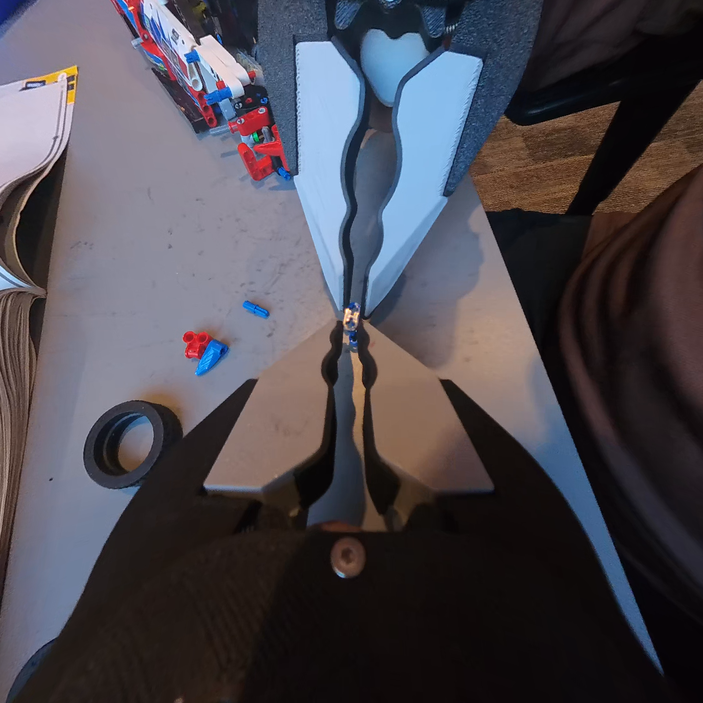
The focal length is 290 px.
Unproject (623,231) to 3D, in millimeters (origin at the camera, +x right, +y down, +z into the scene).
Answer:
(204, -90, 221)

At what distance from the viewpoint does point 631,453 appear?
0.17 m

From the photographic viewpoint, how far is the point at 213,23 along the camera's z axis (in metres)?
0.19

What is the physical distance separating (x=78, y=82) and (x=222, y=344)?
32.8cm

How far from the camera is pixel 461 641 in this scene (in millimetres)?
41

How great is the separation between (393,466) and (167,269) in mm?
203

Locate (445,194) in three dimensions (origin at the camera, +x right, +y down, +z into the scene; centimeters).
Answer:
(3.7, -6.2, 11.7)

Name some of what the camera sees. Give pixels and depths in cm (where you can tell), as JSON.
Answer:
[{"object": "part-built model", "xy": [213, 87]}, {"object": "grey table", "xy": [152, 235], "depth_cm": 20.9}]

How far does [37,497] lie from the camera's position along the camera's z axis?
15.6cm

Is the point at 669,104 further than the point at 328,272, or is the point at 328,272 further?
the point at 669,104

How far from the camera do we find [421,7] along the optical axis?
9.4 cm

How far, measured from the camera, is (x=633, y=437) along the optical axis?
0.551 feet

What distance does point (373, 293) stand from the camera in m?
0.14

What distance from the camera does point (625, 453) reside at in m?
0.17

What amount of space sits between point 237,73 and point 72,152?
17.3 cm

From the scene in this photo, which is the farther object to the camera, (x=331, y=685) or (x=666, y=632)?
(x=666, y=632)

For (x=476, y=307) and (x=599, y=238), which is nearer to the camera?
(x=476, y=307)

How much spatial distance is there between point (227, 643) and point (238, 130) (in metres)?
0.28
